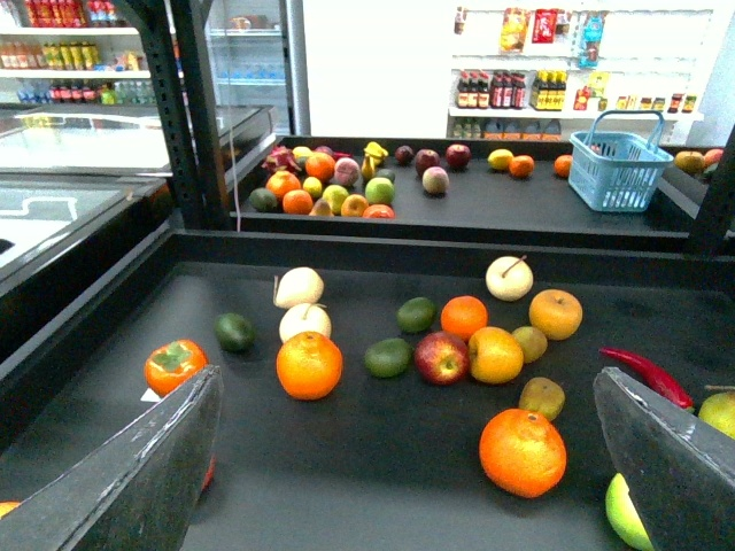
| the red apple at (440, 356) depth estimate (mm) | 665 |
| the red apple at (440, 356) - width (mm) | 76 |
